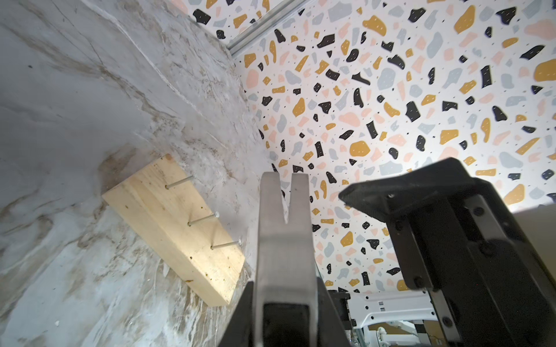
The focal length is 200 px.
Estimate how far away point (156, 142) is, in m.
0.287
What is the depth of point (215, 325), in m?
0.288
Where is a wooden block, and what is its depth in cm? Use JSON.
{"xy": [157, 210], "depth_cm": 22.0}
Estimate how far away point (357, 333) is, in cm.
53.2
